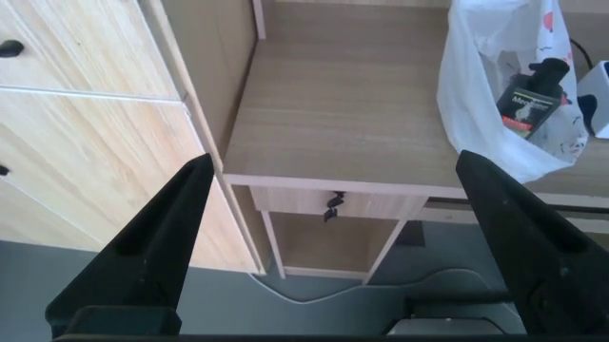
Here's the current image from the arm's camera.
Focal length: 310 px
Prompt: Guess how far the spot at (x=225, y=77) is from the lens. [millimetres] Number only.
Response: 488

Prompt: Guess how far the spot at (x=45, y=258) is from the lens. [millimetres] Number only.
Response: 1152

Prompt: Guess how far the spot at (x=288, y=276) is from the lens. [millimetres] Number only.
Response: 1074

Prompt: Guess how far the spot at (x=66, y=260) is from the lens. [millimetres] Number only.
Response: 1151

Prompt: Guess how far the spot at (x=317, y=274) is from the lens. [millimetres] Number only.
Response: 1042

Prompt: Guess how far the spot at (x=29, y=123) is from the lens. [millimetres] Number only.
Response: 456

